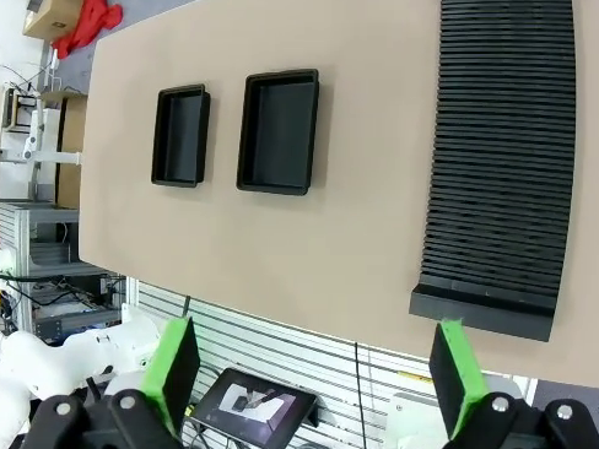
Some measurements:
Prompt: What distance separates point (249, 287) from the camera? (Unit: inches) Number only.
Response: 29.1

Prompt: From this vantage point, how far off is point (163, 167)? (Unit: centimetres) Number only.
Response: 85.3

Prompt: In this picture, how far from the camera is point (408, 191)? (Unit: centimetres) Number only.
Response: 57.8

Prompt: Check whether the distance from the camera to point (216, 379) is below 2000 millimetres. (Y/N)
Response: Y

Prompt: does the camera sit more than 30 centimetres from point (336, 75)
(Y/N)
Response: Y

